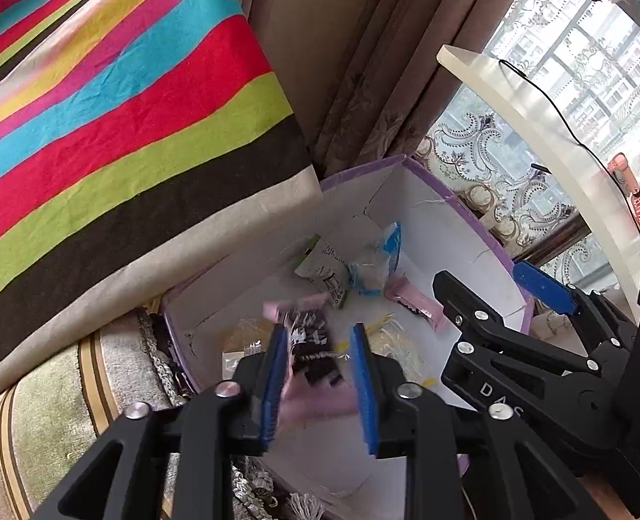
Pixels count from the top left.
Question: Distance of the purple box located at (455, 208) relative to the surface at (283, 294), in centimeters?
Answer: It comes to 22.3 cm.

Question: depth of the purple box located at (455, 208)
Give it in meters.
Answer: About 0.327 m.

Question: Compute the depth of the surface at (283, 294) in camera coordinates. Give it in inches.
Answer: About 12.6 in from the camera.

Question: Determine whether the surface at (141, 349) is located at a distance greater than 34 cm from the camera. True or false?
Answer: false

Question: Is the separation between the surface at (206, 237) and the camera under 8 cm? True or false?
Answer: false

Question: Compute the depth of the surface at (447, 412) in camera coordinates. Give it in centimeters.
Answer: I'd estimate 6.5 cm.

